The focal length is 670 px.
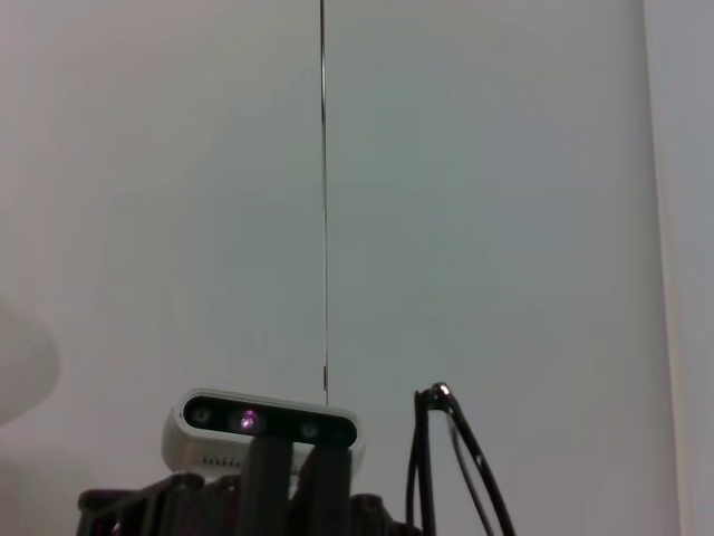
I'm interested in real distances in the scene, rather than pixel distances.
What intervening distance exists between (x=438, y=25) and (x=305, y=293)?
0.311m

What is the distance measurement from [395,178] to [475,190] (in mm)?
82

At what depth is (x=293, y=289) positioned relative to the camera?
631 millimetres

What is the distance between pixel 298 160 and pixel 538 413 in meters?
0.337

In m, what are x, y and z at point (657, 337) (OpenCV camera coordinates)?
(0.300, 0.070, 0.697)

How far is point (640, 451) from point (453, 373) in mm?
208

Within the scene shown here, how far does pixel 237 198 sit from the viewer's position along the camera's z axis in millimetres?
633

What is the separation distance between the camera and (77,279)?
602 mm

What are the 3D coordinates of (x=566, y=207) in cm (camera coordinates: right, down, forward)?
(20.5, -6.4, 68.9)

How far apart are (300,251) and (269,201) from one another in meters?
0.056

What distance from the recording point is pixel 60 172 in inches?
24.08

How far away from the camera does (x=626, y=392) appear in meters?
0.681

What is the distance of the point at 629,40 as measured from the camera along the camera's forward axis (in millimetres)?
732

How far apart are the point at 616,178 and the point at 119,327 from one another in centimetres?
51.0

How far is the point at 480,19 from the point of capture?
0.707 m

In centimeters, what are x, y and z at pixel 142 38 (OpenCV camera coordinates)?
(-20.8, -21.7, 63.9)

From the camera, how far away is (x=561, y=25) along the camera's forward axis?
0.721m

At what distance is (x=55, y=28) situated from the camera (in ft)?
2.060
